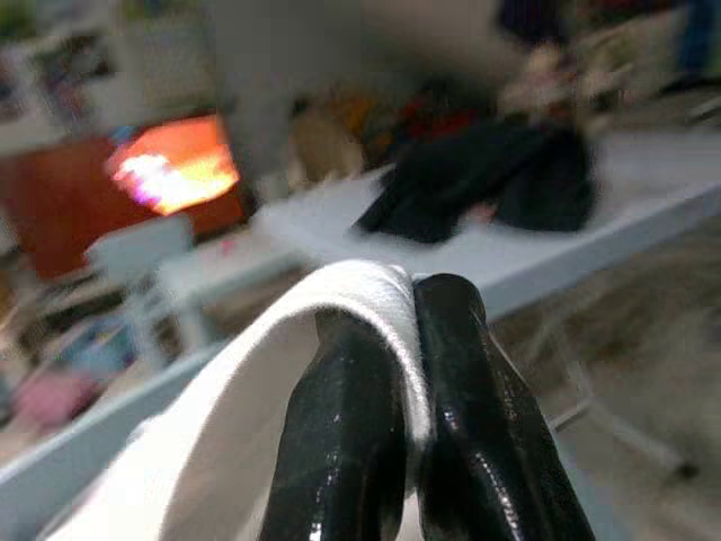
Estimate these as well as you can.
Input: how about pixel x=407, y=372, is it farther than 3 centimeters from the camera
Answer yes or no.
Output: yes
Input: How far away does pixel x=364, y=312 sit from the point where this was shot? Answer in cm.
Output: I'd say 6.8 centimeters.
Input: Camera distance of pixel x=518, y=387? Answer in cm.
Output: 6.5 centimeters from the camera.
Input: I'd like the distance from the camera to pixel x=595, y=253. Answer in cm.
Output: 46.4 centimeters.
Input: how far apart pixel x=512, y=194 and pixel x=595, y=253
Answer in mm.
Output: Around 130 millimeters, point to point.
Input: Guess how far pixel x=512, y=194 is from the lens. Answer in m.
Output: 0.553 meters, roughly.
